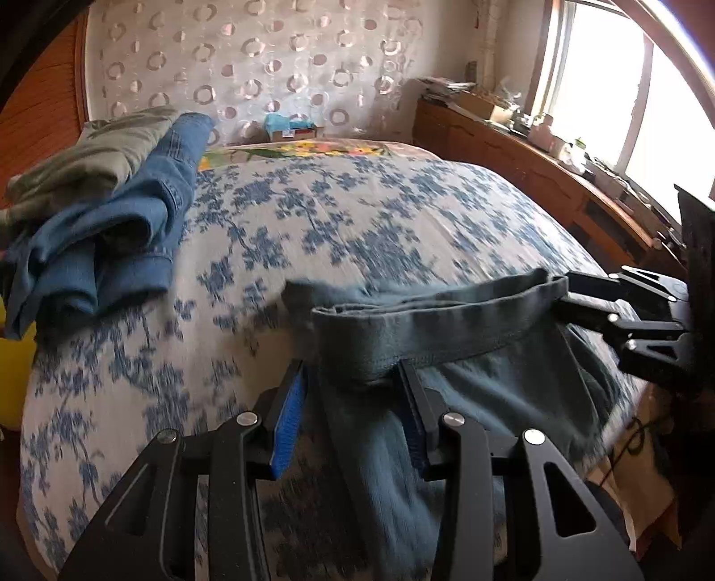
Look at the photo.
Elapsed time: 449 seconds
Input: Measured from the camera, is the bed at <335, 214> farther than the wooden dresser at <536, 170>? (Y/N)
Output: N
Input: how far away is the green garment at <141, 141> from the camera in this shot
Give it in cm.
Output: 13.2 centimeters
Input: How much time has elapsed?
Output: The elapsed time is 449 seconds.
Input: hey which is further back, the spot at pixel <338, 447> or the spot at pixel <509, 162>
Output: the spot at pixel <509, 162>
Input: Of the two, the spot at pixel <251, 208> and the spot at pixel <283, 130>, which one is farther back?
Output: the spot at pixel <283, 130>
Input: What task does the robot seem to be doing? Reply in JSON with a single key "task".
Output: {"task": "folding clothes"}
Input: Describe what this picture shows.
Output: Black robot grippers are handling a grey-green garment on a surface covered in blue and white floral fabric, with a pile of folded clothes to the left and a cluttered wooden cabinet by a window.
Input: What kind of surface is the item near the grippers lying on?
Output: A blue and white floral cloth
